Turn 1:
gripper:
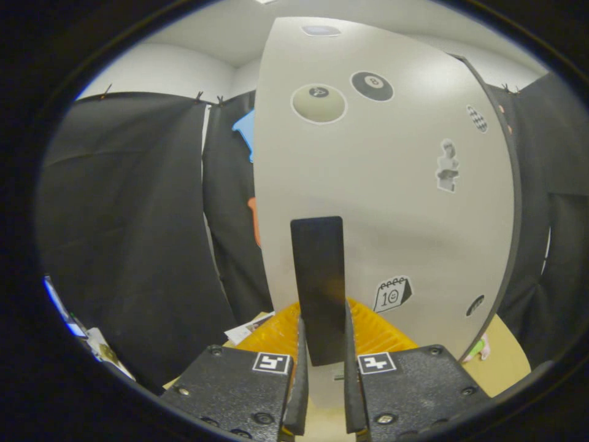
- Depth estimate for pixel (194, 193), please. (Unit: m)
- 0.875 m
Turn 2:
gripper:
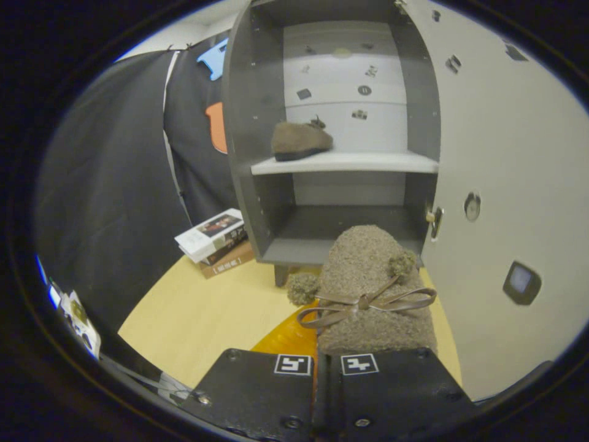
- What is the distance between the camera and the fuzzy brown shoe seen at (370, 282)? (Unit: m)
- 0.115 m
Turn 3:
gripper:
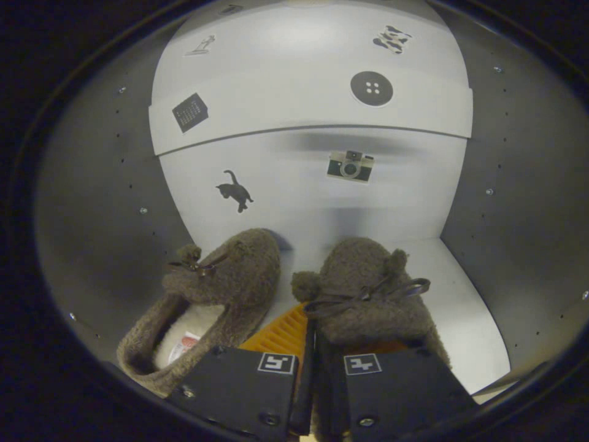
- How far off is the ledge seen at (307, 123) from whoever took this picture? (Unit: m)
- 0.162 m
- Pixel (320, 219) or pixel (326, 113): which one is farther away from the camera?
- pixel (320, 219)
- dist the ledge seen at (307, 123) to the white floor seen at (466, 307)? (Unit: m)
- 0.259 m
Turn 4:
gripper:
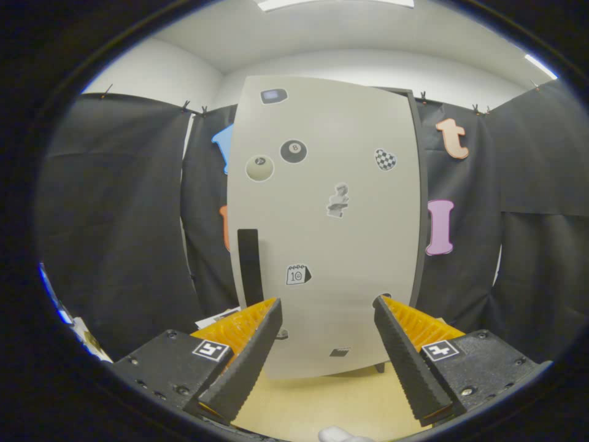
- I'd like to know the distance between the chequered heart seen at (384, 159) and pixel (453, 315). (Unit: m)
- 1.139 m
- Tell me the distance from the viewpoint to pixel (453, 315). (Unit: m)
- 0.722 m
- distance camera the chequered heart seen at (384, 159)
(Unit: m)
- 0.284 m
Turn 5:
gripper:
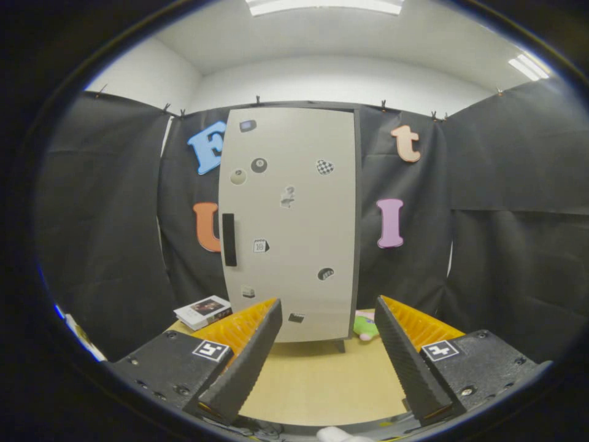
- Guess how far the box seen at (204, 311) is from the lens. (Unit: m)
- 0.697 m
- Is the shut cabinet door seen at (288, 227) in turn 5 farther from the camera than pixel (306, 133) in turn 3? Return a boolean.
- true
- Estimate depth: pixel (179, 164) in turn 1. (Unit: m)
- 0.823 m
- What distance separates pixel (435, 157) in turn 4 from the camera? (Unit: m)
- 0.742 m
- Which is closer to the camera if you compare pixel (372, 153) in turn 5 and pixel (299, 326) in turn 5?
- pixel (299, 326) in turn 5
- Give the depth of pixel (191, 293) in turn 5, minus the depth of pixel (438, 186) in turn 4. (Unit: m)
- 0.286 m
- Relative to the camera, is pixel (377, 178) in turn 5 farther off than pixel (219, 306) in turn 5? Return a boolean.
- true
